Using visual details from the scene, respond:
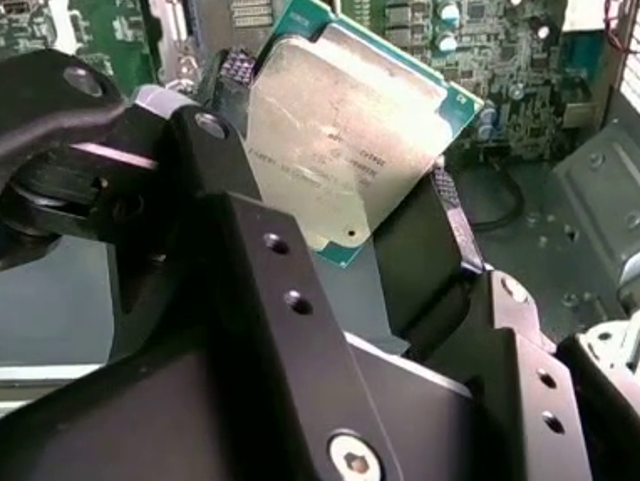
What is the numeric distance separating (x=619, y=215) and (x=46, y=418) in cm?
25.0

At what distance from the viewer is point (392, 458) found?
0.070m

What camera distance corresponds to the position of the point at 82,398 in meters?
0.065

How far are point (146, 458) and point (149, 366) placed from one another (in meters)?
0.012

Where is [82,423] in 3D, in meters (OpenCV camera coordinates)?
(-0.023, 0.018, 0.062)

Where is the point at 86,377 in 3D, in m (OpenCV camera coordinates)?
(-0.025, 0.015, 0.069)

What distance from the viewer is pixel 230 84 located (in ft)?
0.452

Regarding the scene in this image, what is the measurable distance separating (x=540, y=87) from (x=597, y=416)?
0.846ft

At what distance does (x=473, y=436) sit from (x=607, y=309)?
0.582 ft

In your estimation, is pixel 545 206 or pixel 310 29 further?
pixel 545 206

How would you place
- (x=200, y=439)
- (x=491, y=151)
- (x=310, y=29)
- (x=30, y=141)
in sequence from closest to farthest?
(x=200, y=439)
(x=30, y=141)
(x=310, y=29)
(x=491, y=151)

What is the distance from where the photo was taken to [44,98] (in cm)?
9.5

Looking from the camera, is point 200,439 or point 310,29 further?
point 310,29

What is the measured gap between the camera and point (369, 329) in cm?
27.1

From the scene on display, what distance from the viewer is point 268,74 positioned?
137mm

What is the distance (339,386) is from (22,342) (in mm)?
228

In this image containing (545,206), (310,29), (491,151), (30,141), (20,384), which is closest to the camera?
(30,141)

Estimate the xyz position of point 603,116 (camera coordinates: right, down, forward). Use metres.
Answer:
(0.133, -0.058, 0.320)

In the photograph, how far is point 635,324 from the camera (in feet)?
0.782

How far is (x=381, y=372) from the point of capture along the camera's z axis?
0.093 metres

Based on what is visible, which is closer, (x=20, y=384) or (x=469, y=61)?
(x=20, y=384)

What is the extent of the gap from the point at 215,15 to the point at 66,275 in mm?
142

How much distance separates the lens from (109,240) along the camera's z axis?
109 mm
